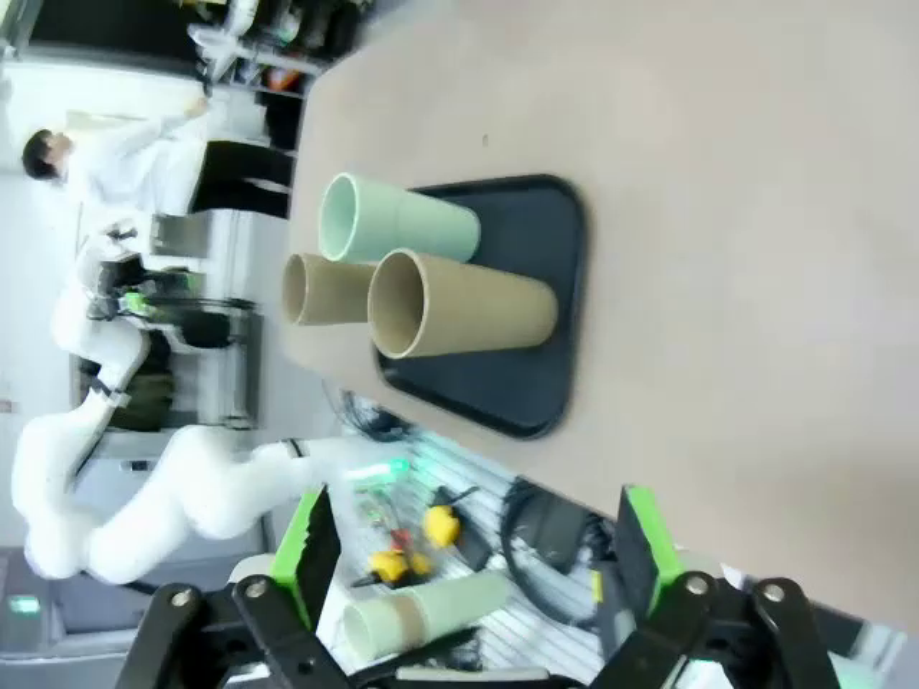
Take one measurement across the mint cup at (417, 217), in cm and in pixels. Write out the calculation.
True span ≈ 17.2 cm
Endpoints: (319, 217), (477, 217)
Apparent span = 477 - 319 = 158 px
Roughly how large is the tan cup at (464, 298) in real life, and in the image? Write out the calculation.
True span ≈ 17.2 cm
Endpoints: (367, 306), (552, 291)
Apparent span = √((552 - 367)² + (306 - 291)²) = 186 px
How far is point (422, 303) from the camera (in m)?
0.468
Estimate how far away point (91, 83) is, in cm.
289.1
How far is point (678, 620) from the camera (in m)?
0.082
